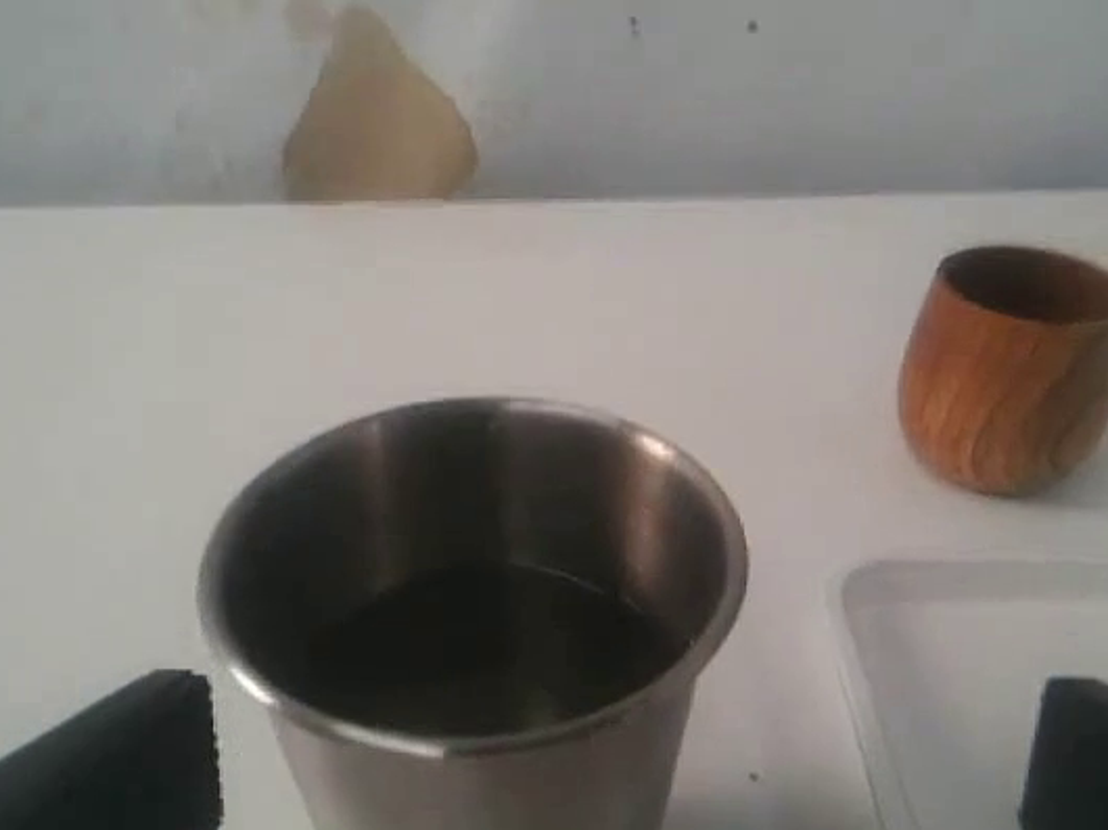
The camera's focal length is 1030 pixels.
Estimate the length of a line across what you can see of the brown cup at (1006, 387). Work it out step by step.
Real size ≈ 9.2 cm
Edge pixels: (973, 487), (1052, 251)
Apparent size = √((1052 - 973)² + (487 - 251)²) = 249 px
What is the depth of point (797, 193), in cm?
67.2
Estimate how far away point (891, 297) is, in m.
0.532
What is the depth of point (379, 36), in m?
0.580
